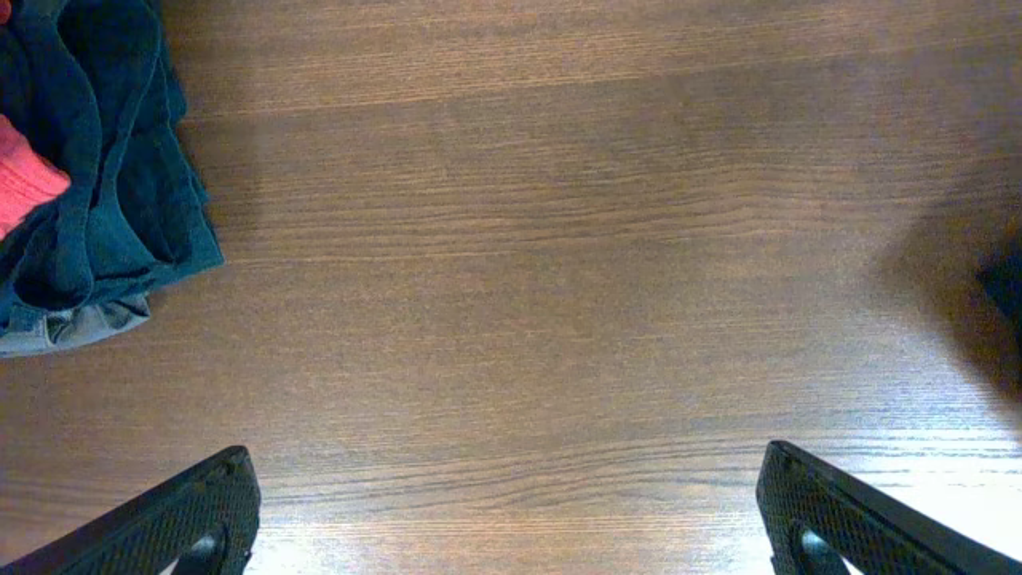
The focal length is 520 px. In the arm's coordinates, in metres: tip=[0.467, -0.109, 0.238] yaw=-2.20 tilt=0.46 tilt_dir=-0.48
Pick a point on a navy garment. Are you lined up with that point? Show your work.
Navy garment: at (115, 240)
Going straight down, the gripper lands at: (536, 339)
Gap right in the picture ≈ -0.240 m
Gap up in the picture ≈ 0.058 m
Picture right, in the arm's axes = (cos(yaw), sin(yaw)) = (cos(-2.20), sin(-2.20)) = (-0.589, -0.808)
Picture up, in the arm's axes = (-sin(yaw), cos(yaw)) = (0.808, -0.589)
Move = gap right · picture right + gap up · picture up = -0.240 · (-0.589, -0.808) + 0.058 · (0.808, -0.589) = (0.188, 0.160) m
Target = tip + move = (0.467, -0.109) + (0.188, 0.160) = (0.655, 0.051) m
Distance to move = √(0.188² + 0.160²) = 0.247 m
Lined up (within 0.02 m)? 0.247 ≥ 0.02, so no
